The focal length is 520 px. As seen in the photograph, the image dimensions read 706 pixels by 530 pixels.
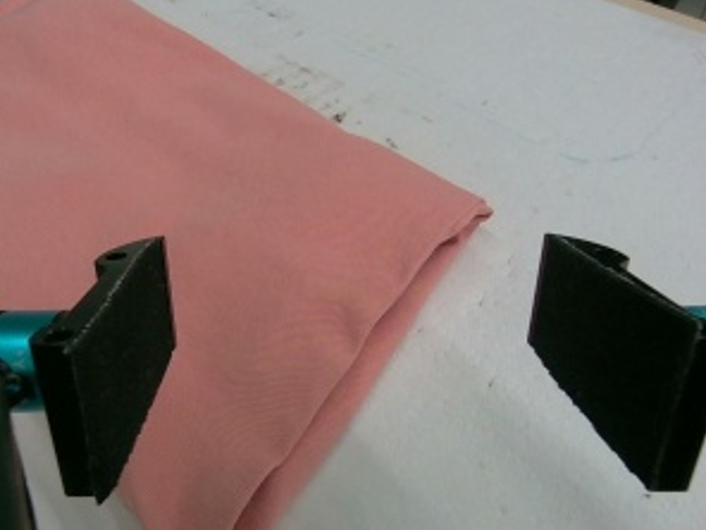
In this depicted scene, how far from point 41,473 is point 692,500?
7.28 inches

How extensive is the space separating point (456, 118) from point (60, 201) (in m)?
0.197

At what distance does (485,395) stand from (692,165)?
182 millimetres

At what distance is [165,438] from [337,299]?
70mm

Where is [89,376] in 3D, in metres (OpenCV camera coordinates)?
(-0.036, 0.015, 0.068)

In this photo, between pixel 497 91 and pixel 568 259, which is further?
pixel 497 91

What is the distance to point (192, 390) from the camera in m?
0.156

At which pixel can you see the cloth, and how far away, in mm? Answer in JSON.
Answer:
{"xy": [189, 225], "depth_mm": 202}

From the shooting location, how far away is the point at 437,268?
0.206 metres

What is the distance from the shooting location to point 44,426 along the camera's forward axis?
140mm

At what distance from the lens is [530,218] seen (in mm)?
233

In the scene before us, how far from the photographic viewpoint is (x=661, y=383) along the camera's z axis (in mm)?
80

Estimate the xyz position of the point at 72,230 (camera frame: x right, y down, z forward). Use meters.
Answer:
(-0.110, -0.014, 0.194)

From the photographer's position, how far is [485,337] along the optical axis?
18.7 centimetres

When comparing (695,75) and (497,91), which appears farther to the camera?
(695,75)

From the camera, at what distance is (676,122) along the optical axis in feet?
0.976

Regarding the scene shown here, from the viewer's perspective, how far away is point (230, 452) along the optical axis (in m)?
0.142

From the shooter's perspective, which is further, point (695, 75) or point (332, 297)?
point (695, 75)
